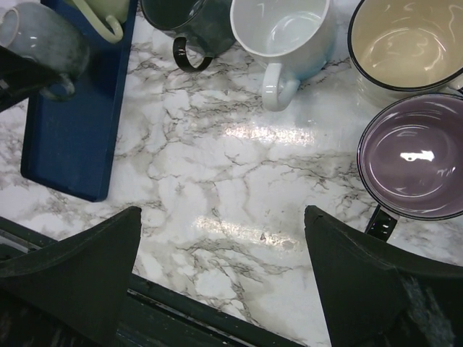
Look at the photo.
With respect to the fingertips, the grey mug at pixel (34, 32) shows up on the left side of the frame.
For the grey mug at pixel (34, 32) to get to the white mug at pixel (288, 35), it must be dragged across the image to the right.
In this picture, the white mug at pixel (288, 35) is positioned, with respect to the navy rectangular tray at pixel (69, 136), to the right.
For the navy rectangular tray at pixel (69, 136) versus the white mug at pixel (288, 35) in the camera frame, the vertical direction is down.
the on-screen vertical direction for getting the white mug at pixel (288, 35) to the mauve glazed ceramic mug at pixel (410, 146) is down
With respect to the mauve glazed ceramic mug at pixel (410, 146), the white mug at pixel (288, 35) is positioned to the left in the frame.
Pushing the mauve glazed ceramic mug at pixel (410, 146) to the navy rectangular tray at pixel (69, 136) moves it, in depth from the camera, farther
